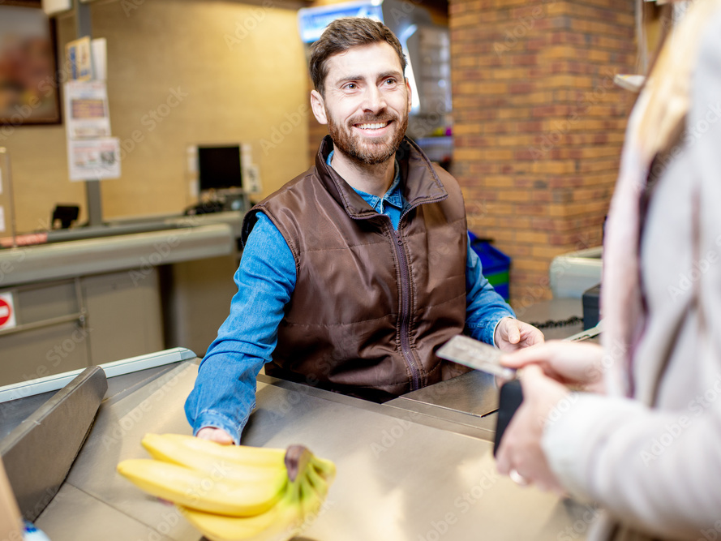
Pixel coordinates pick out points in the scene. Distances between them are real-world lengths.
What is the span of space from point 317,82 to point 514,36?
9.23ft

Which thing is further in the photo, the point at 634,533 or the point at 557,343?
the point at 557,343

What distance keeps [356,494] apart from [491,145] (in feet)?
12.4

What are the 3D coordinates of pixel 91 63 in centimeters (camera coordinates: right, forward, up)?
(-160, 398, 123)

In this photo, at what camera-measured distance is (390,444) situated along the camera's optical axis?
1.12 metres

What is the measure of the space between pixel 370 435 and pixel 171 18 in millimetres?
6329

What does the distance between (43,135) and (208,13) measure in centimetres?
214

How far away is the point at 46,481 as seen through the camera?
1.04 meters

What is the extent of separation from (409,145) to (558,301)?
3.42ft

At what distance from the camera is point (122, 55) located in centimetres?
621

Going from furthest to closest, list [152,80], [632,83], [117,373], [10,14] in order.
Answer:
[152,80]
[10,14]
[117,373]
[632,83]

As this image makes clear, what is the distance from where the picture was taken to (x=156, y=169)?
258 inches

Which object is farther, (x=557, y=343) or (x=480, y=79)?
(x=480, y=79)

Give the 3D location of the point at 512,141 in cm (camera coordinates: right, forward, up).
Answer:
(98, 435, 83)

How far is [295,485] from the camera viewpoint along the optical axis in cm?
85

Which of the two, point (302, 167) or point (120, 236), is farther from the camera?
point (302, 167)

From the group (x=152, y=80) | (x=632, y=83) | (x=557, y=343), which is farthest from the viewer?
(x=152, y=80)

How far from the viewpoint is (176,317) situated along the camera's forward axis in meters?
4.15

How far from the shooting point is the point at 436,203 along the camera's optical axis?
1.79 meters

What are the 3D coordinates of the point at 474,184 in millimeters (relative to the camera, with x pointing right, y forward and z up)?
(781, 4602, 588)

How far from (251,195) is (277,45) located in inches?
71.8

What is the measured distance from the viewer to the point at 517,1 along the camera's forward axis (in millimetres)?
4159

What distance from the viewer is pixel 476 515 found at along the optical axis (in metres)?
0.91
